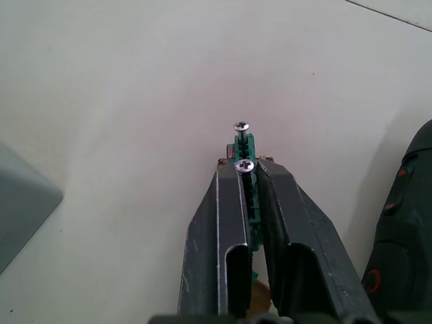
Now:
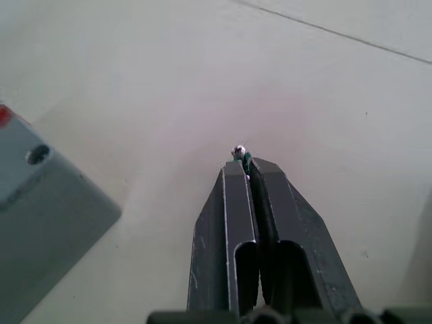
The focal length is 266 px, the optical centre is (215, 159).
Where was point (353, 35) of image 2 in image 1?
out of view
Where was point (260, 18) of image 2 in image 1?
out of view
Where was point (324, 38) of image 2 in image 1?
out of view
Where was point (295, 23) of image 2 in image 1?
out of view
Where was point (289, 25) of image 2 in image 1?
out of view
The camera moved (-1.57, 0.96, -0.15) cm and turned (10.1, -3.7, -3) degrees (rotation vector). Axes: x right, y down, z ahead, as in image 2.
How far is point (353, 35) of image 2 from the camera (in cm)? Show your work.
In image 1: out of view, so can't triangulate
Estimated depth: about 17.9 cm
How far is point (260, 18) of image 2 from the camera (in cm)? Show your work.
In image 1: out of view, so can't triangulate
Estimated depth: about 19.6 cm
